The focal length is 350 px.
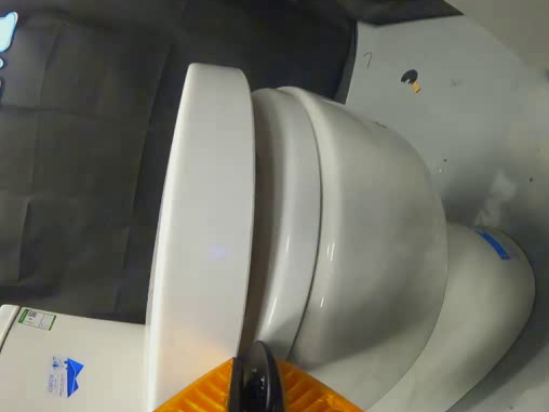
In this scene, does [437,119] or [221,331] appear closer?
[221,331]

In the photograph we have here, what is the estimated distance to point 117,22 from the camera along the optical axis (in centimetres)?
79.9

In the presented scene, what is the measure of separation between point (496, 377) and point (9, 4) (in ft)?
5.063

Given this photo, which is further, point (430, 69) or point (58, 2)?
point (58, 2)

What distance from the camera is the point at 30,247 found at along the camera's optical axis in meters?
0.935

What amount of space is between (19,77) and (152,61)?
1.411 ft

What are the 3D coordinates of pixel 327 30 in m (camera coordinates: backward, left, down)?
(-0.932, -0.165, -0.601)

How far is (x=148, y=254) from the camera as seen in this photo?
1022 mm

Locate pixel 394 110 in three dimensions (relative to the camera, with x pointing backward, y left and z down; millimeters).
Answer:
(-699, -257, -232)

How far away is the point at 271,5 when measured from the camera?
87.0 centimetres

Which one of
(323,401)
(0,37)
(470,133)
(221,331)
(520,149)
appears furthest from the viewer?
(0,37)

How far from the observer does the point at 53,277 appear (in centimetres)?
97.2

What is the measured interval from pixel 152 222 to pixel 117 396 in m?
0.682

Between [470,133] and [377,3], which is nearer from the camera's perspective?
[470,133]

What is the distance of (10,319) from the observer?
16.42 inches

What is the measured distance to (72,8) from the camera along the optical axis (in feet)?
2.460

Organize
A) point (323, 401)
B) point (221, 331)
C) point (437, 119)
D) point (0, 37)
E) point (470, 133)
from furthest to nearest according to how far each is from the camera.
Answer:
point (0, 37), point (437, 119), point (470, 133), point (221, 331), point (323, 401)

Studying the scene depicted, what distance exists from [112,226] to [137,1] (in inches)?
30.26

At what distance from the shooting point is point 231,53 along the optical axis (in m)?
0.891

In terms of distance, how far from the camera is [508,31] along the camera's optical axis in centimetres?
28.7

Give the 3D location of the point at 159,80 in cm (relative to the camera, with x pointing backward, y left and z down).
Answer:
(-87.7, 31.0, -39.5)

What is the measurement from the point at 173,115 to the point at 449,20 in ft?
2.433

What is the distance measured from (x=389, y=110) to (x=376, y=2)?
0.377 meters
